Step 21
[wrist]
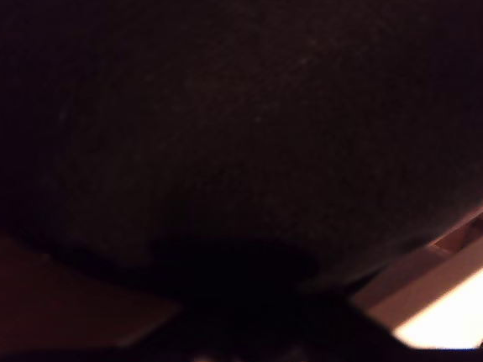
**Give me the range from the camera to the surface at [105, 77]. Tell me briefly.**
Its depth is about 8.8 centimetres.

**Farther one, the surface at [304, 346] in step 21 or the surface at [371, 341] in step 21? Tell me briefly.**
The surface at [304, 346] in step 21 is the more distant one.

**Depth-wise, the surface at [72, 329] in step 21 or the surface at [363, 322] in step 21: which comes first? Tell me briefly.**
The surface at [363, 322] in step 21 is the nearer one.

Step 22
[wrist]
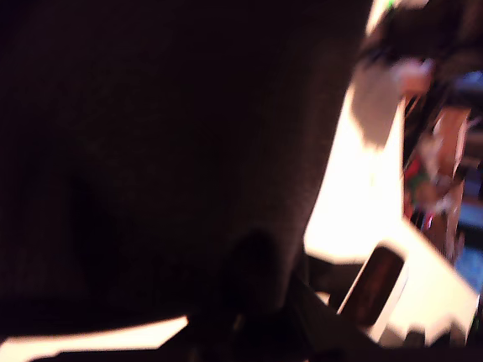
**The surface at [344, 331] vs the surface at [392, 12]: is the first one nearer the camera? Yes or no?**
Yes

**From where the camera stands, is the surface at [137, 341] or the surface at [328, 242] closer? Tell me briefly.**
The surface at [137, 341] is closer to the camera.

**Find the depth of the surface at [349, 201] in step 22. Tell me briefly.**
Depth: 47.3 centimetres.

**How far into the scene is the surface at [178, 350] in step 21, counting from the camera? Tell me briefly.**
Around 7.7 centimetres.

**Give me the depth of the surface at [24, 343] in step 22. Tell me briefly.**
I'd estimate 18.7 centimetres.

